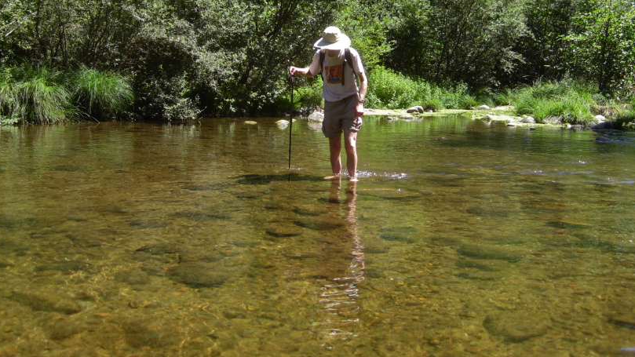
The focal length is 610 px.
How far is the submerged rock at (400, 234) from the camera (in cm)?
520.1
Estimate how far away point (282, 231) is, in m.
5.258
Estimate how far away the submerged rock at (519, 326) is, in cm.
337.7
